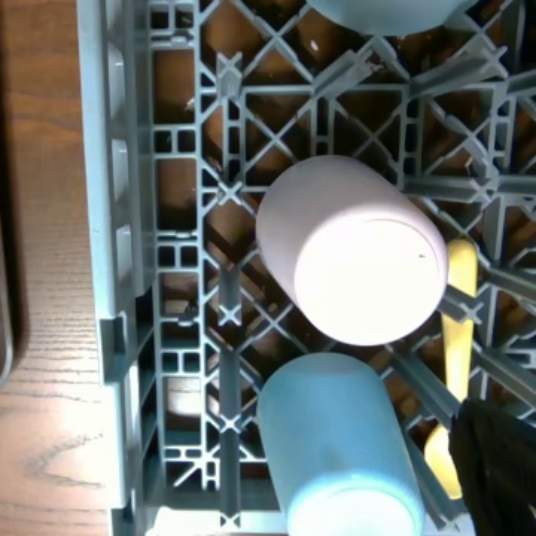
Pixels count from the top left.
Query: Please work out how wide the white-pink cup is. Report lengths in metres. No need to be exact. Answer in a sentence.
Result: It measures about 0.06 m.
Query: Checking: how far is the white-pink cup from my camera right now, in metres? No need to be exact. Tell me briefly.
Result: Estimated at 0.17 m.
